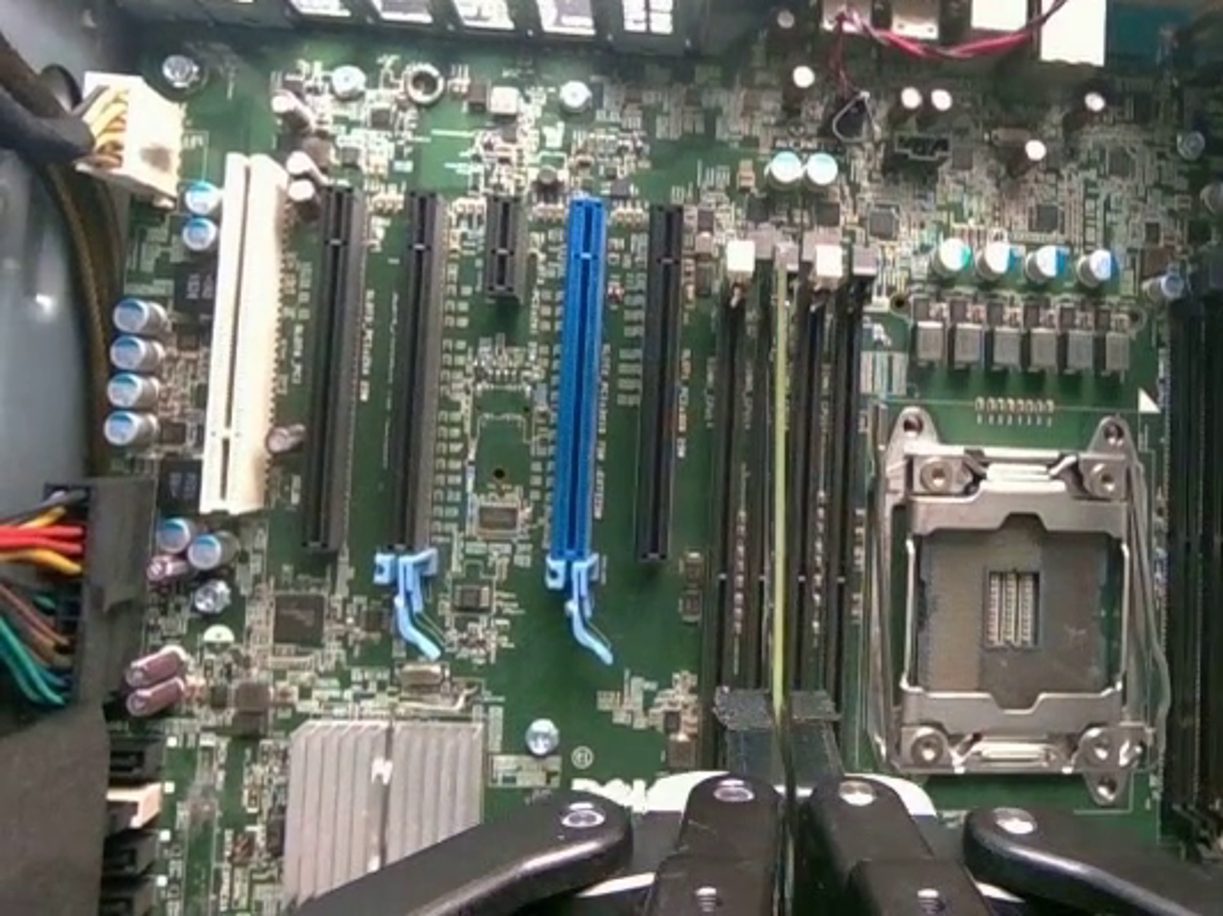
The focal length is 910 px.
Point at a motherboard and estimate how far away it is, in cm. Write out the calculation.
Position in the image: (613, 423)
Endpoints: (157, 475), (1169, 470)
Span in pixels = √((1169 − 157)² + (475 − 470)²) = 1012 px
Real span ≈ 26.5 cm
Depth = focal length × real span / span in pixels = 910 × 26.5 / 1012 = 23.8 cm
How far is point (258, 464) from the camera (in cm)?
22.2
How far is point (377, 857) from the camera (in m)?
0.218
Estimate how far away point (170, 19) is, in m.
0.231
